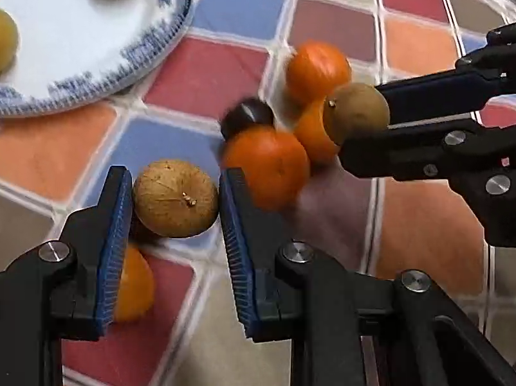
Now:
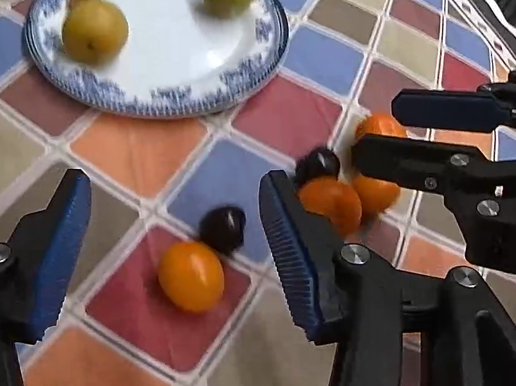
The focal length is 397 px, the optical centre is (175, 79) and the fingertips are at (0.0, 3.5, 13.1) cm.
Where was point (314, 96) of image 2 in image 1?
[233, 48]
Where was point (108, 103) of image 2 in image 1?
[5, 109]
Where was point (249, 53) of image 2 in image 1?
[151, 22]
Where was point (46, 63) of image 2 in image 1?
out of view
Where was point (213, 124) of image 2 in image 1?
[122, 104]
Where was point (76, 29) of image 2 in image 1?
out of view
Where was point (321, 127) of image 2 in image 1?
[246, 79]
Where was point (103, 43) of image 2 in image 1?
out of view
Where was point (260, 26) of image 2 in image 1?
out of view
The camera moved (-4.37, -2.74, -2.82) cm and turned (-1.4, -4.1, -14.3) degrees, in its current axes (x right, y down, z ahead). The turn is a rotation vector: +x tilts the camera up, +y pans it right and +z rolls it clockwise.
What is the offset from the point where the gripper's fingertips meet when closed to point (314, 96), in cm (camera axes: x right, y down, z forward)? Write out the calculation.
Same point in image 1: (233, 48)
Lens distortion: too large to triangulate
Estimated depth ≈ 29.5 cm
Right of the camera ≈ 10.9 cm
Down from the camera ≈ 1.3 cm
From the fingertips = (right, down, depth) - fingertips = (10.9, 1.3, 29.5) - (0.0, 3.5, 13.1) = (10.9, -2.2, 16.4) cm
Between the fingers? no
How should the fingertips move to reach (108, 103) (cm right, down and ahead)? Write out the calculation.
Same point in image 1: (5, 109)
Lens distortion: too large to triangulate
Estimated depth ≈ 26.0 cm
Right of the camera = (x - centre x) × depth / focal length = (108 - 175) × 26.0 / 397 = -4.4 cm
Down from the camera = (y - centre y) × depth / focal length = (103 - 79) × 26.0 / 397 = 1.6 cm
From the fingertips = (right, down, depth) - fingertips = (-4.4, 1.6, 26.0) - (0.0, 3.5, 13.1) = (-4.4, -1.9, 12.9) cm
Between the fingers? no
